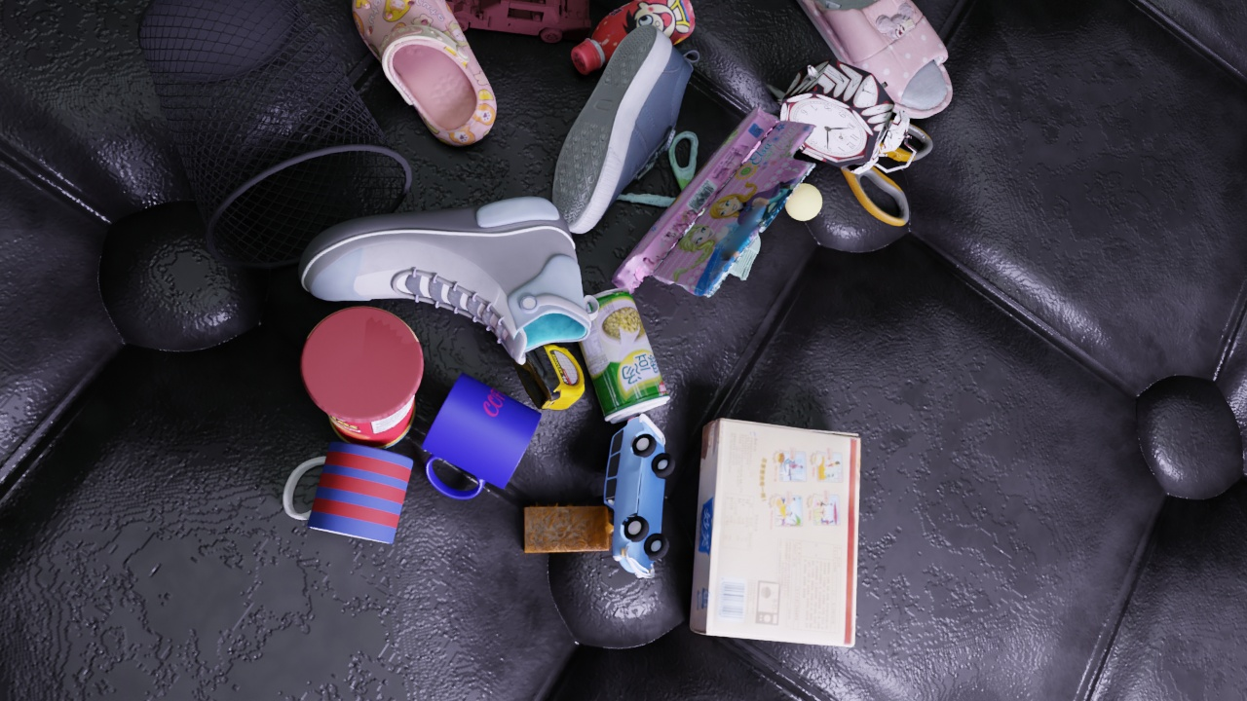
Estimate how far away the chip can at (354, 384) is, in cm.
74.8
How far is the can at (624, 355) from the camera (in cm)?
88.2
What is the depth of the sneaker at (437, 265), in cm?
82.3
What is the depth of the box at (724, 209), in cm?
88.5
